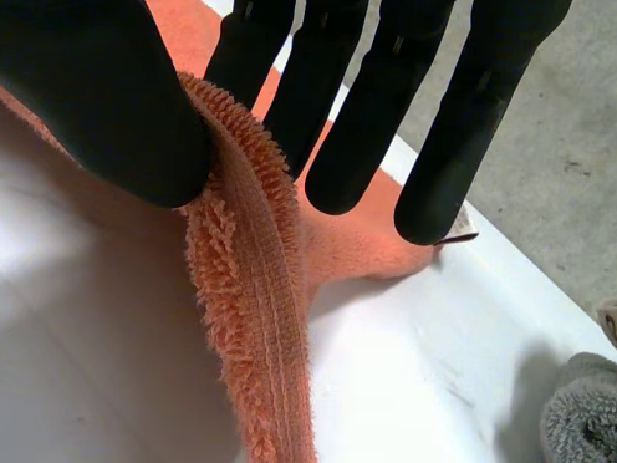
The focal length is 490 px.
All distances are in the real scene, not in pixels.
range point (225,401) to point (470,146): 106 millimetres.
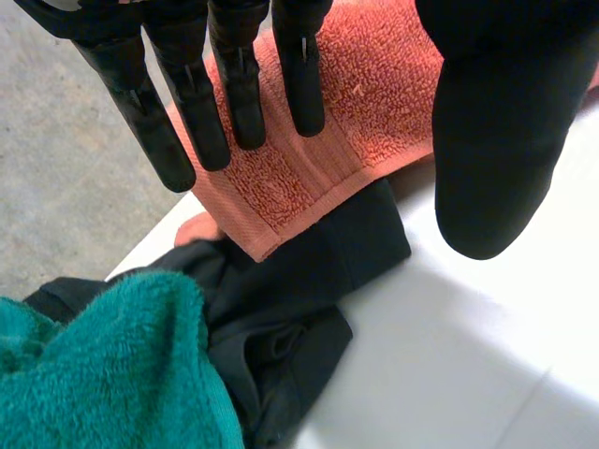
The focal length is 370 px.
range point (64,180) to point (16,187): 55 millimetres.
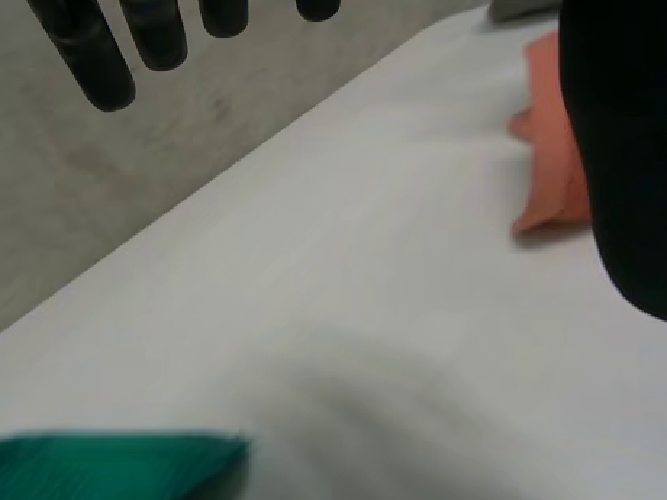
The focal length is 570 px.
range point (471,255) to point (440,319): 51 millimetres.
